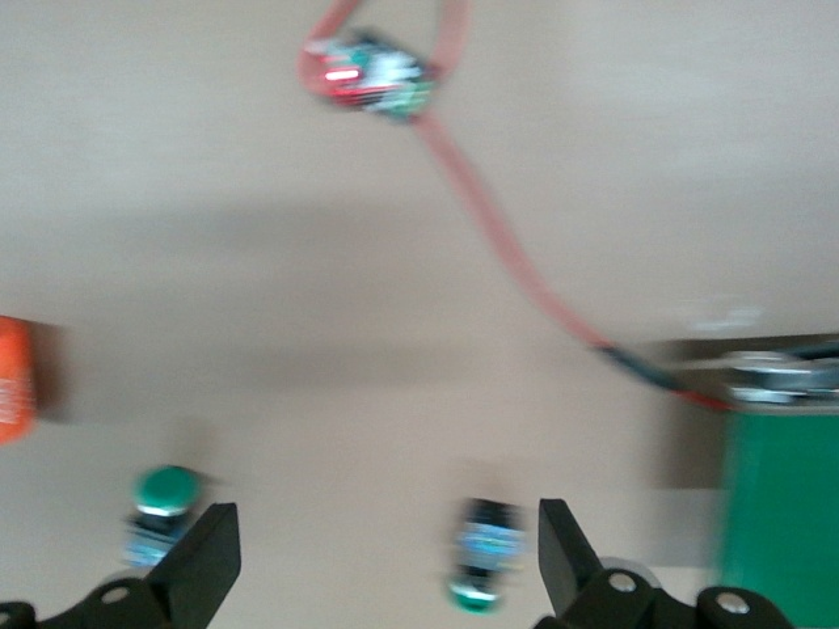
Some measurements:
Your fingertips get to the orange cylinder if you move the hand 27.1 cm to the left, 2.3 cm up and 18.5 cm forward.
The left/right gap between the gripper fingers and the green cap seen at 167,490 measures 17.8 cm to the left.
